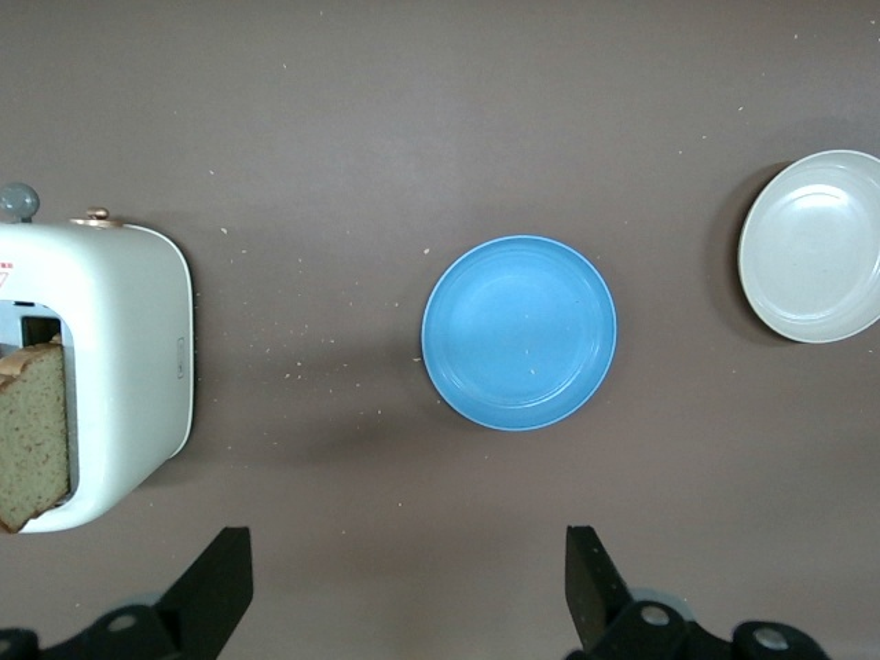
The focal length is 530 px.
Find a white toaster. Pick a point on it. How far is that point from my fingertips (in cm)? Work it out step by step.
Where the fingertips would meet: pixel (411, 537), depth: about 16.4 cm
White toaster: pixel (105, 282), depth: about 36.7 cm
Ahead = object depth - fingertip depth = 36.7 - 16.4 = 20.3 cm
Right of the fingertips: about -22.6 cm
Down from the fingertips: about -9.9 cm
Distance = sqrt(ahead^2 + right^2 + down^2) = sqrt(20.3^2 + (-22.6)^2 + (-9.9)^2) = 32.0 cm
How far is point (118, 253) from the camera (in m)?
0.395
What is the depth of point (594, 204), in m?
0.541
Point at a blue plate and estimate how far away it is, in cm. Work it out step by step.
Location: (520, 319)
Edges: (519, 235), (519, 429)
Apparent size = 429 - 235 = 194 px
Actual size: about 19.9 cm
Distance = focal length * actual size / apparent size = 530 * 19.9 / 194 = 54.4 cm
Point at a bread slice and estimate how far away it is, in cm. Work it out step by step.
Location: (35, 466)
Edges: (35, 345), (35, 516)
Apparent size = 516 - 345 = 171 px
Actual size: about 11.2 cm
Distance = focal length * actual size / apparent size = 530 * 11.2 / 171 = 34.7 cm
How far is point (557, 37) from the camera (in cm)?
51.0
